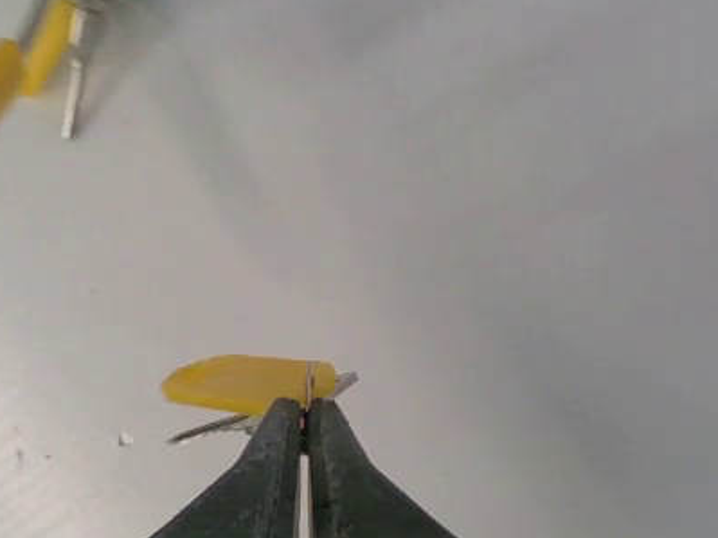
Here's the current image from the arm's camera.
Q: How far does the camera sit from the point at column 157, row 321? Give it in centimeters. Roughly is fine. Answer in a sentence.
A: The camera sees the point at column 157, row 321 at a depth of 28cm.
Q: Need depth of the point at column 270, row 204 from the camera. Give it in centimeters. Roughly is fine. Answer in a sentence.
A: The z-distance from the camera to the point at column 270, row 204 is 29cm.
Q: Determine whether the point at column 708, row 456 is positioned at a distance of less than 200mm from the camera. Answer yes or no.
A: No.
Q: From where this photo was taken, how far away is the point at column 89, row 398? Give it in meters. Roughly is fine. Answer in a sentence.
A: Looking through the camera, the point at column 89, row 398 is about 0.28m away.
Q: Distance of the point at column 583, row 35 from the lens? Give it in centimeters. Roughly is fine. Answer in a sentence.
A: Relative to the camera, the point at column 583, row 35 sits at a depth of 31cm.
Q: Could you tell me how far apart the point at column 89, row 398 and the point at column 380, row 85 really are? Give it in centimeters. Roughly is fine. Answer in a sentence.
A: Measured in 3D, the distance from the point at column 89, row 398 to the point at column 380, row 85 is 16cm.
